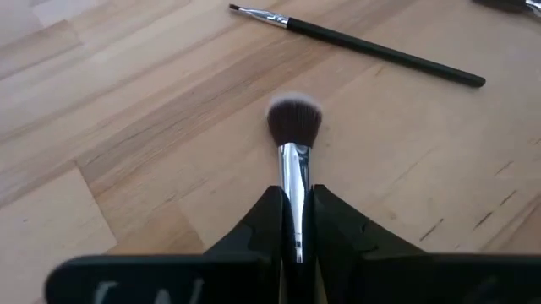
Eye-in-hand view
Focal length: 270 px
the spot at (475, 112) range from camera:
8 centimetres
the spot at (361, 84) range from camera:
9 centimetres
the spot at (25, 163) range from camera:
9 centimetres
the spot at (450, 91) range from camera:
9 centimetres
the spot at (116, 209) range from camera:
8 centimetres
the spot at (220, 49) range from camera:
10 centimetres
